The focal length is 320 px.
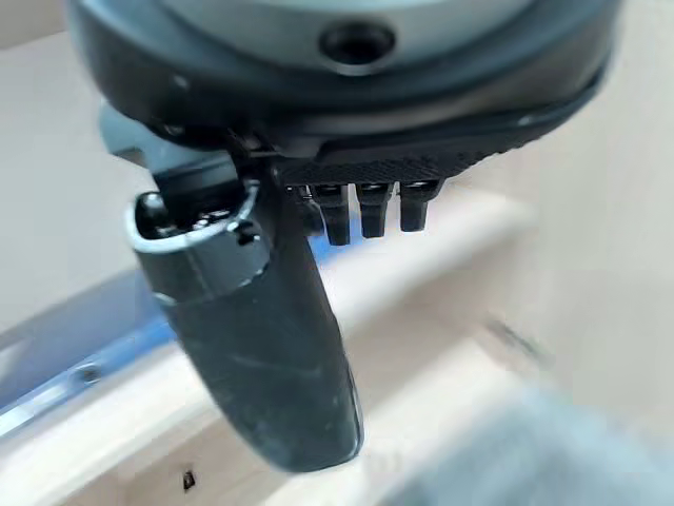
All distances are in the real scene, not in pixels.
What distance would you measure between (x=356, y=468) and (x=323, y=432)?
49.5cm

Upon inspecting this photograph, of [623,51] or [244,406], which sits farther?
[623,51]

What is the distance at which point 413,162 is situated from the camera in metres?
0.072

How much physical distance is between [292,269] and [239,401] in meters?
0.034

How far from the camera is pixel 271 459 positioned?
8.6cm

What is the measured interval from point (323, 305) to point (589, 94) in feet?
0.238

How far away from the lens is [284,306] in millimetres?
65

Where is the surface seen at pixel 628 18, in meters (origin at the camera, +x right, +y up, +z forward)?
(0.218, 0.184, 0.230)

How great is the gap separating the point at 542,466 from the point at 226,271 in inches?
24.59

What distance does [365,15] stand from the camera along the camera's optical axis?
4.9 cm

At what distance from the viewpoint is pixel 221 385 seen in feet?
0.235

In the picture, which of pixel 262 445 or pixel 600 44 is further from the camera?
pixel 262 445

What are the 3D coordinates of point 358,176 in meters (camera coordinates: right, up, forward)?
(0.006, 0.021, 0.075)

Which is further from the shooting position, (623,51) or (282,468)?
(623,51)

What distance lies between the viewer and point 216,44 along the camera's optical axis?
0.043 meters

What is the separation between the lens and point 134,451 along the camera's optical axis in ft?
0.827

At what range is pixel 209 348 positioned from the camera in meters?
0.066

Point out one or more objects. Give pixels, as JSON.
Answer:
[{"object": "folder", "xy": [62, 343]}]
